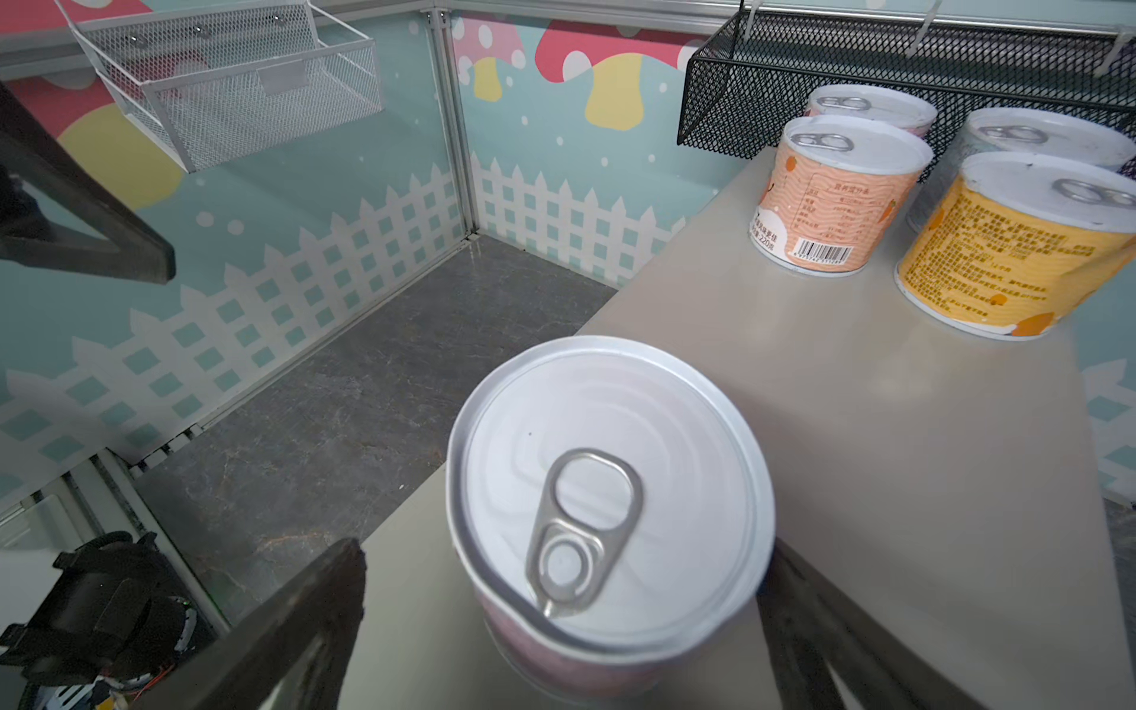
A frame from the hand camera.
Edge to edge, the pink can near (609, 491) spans 6.9 cm.
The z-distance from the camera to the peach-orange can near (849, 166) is 20.4 cm.
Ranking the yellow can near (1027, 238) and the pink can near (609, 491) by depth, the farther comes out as the yellow can.
